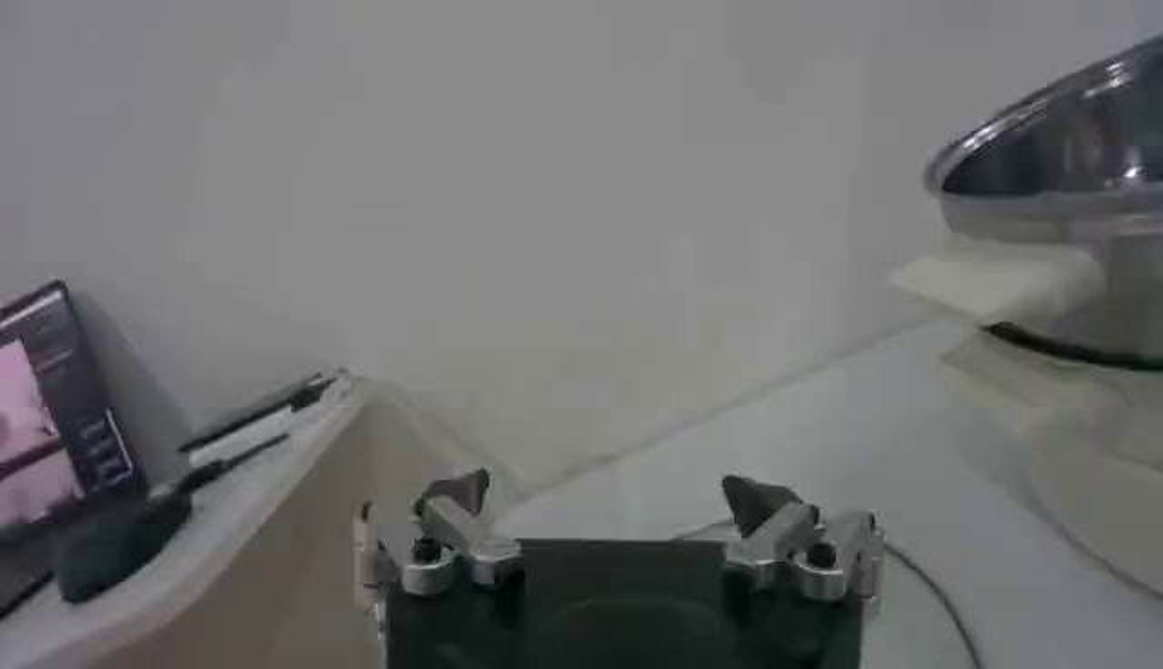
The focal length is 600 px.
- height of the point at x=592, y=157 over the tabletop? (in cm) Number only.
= 31.0
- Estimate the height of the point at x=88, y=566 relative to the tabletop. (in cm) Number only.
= 23.4
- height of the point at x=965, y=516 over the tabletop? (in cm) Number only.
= 0.0
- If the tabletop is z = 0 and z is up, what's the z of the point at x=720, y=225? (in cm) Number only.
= 19.0
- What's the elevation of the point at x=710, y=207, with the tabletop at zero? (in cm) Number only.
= 21.1
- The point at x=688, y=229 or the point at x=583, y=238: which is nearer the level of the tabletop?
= point at x=688, y=229
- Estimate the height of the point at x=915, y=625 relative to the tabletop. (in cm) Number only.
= 0.0
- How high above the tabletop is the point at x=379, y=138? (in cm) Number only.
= 42.5
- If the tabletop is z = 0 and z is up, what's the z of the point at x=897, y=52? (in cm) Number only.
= 26.1
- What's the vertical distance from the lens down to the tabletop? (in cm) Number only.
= 31.9
